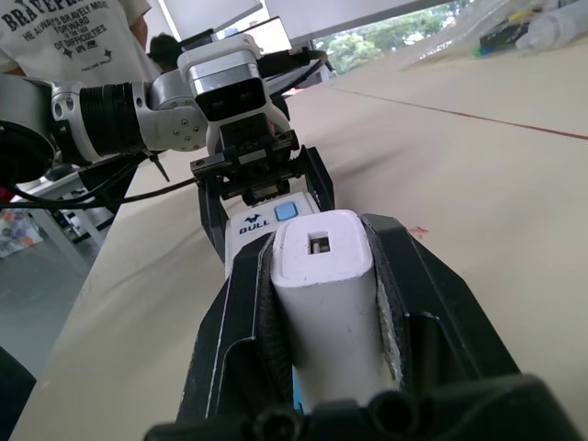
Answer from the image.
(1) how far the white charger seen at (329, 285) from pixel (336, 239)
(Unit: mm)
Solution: about 15 mm
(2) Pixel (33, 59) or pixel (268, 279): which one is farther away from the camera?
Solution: pixel (33, 59)
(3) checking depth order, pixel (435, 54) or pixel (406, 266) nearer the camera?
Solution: pixel (406, 266)
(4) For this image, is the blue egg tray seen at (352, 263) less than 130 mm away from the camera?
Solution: I can't find the blue egg tray in this picture.
